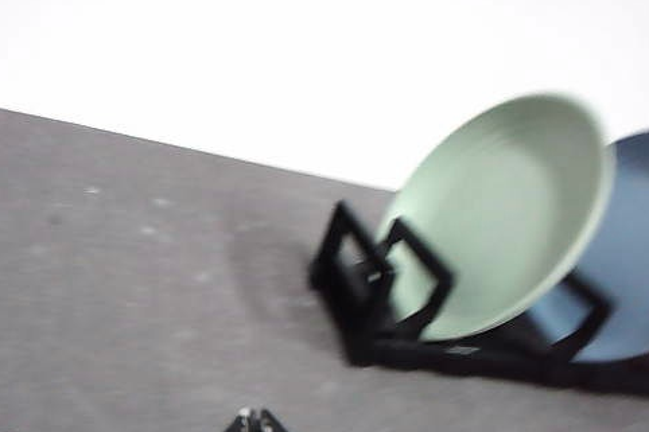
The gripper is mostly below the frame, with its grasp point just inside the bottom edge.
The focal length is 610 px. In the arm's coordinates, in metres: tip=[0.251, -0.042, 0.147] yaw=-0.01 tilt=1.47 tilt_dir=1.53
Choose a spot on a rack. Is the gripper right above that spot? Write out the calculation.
Rack: pixel (380, 300)
Spot straight below the gripper: below the picture
Gap right in the picture ~ 0.108 m
Gap up in the picture ~ 0.262 m
Picture right, in the arm's axes = (cos(yaw), sin(yaw)) = (cos(-0.01), sin(-0.01)) = (1.000, -0.010)
Picture up, in the arm's axes = (-sin(yaw), cos(yaw)) = (0.010, 1.000)
Move = gap right * picture right + gap up * picture up = 0.108 * (1.000, -0.010) + 0.262 * (0.010, 1.000) = (0.111, 0.261) m
Target = tip + move = (0.251, -0.042) + (0.111, 0.261) = (0.362, 0.219) m
Distance to move = sqrt(0.111**2 + 0.261**2) = 0.284 m
Lined up (within 0.02 m)? 0.284 >= 0.02, so no
